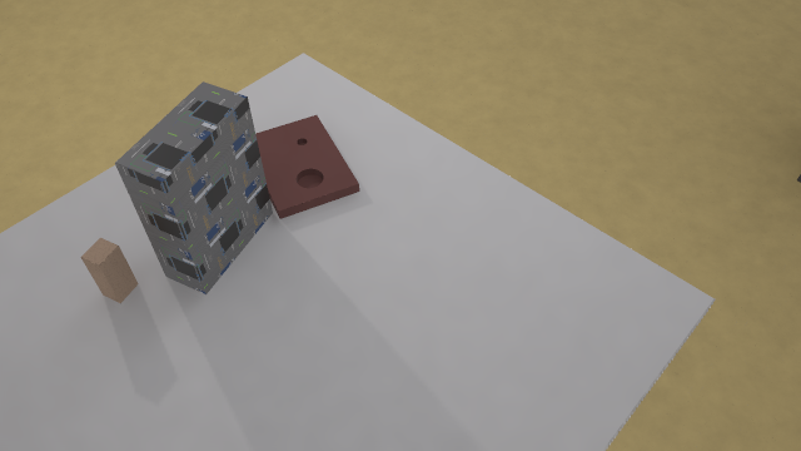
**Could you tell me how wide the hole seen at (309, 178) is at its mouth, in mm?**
42 mm.

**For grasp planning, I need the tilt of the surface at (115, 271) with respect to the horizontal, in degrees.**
90 degrees.

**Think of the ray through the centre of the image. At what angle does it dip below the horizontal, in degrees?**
50 degrees.

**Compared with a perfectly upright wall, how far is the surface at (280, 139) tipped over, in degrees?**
90 degrees.

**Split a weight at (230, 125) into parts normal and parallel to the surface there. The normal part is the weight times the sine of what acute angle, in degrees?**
0 degrees.

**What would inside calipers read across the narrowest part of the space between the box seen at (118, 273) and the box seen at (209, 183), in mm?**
37 mm.

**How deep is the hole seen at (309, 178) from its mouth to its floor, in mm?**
13 mm.

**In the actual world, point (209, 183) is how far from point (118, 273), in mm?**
183 mm.

